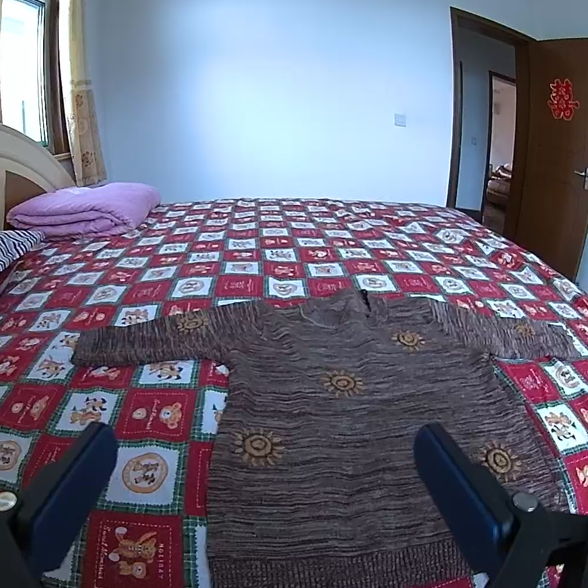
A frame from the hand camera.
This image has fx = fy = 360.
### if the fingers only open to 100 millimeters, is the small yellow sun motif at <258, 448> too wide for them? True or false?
false

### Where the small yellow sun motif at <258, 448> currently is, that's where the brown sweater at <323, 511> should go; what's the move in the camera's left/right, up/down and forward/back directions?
61 millimeters left, 42 millimeters up and 68 millimeters forward

